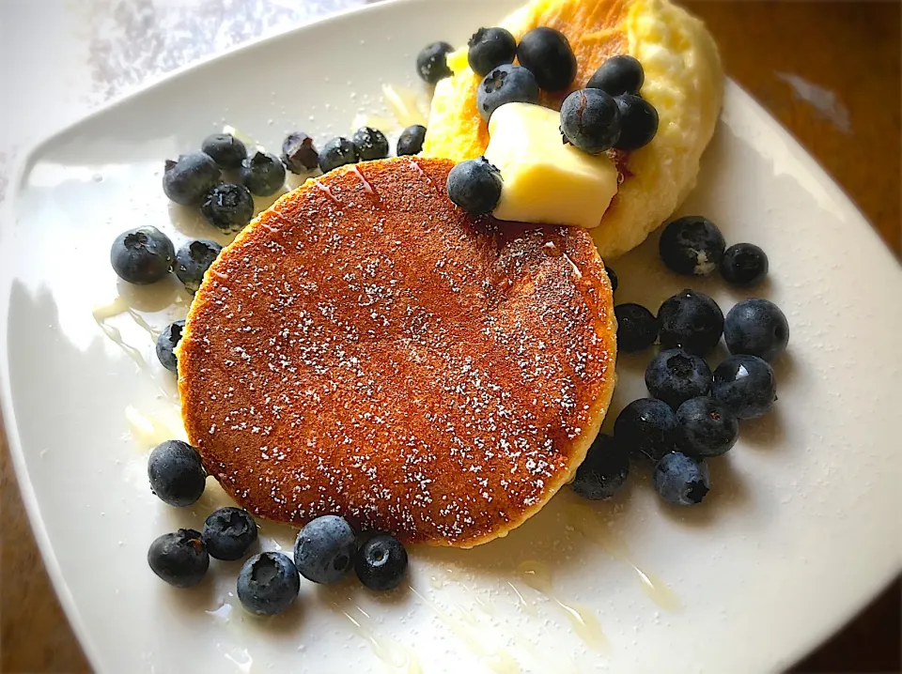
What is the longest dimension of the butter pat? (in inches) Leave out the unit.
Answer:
1.4
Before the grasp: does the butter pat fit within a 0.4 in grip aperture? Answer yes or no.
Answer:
No
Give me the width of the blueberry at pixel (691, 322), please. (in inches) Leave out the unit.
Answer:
0.6
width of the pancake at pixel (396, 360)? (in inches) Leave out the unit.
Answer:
3.9
